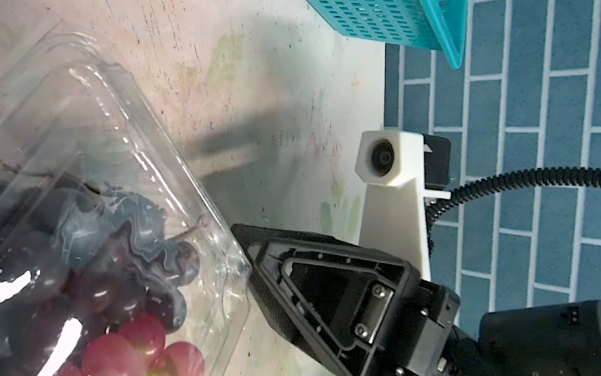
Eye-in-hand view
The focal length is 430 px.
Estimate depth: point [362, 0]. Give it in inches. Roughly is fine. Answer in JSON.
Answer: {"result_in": 13}
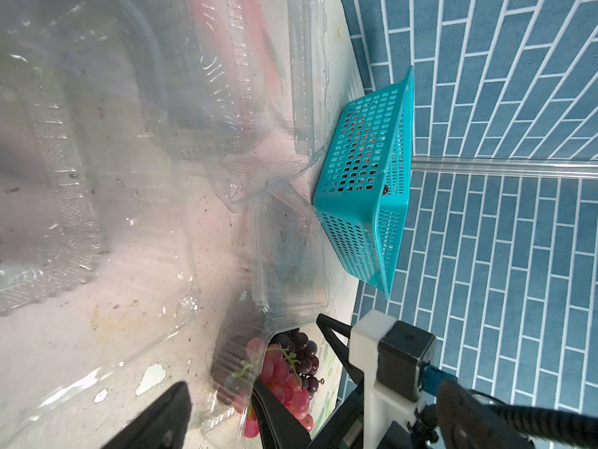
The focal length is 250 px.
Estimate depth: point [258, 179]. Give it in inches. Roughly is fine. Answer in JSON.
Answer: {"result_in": 10}
